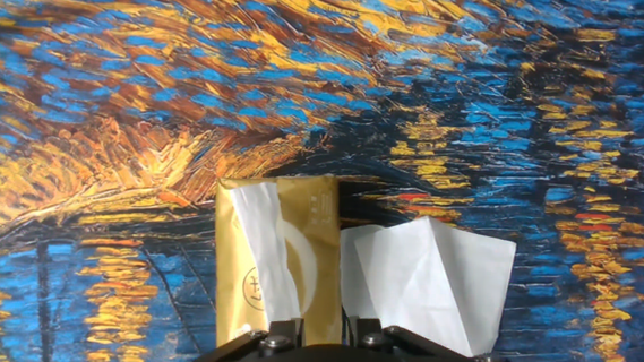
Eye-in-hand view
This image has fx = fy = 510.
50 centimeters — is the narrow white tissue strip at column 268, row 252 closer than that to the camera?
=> Yes
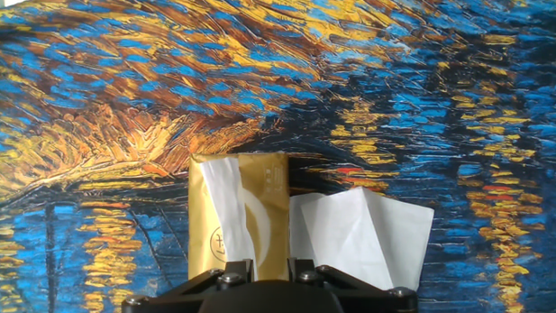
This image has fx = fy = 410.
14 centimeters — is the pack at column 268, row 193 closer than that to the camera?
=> No
